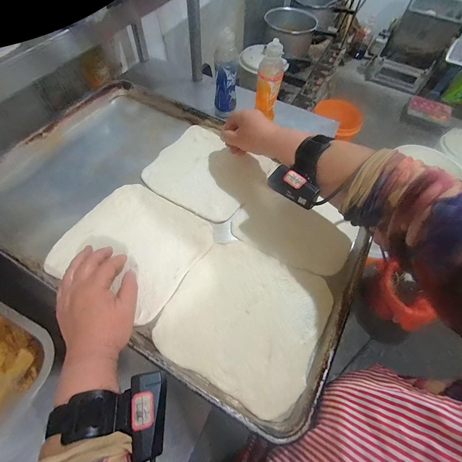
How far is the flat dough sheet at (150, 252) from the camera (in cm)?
37.3
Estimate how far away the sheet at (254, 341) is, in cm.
33.1
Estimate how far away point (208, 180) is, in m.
0.439
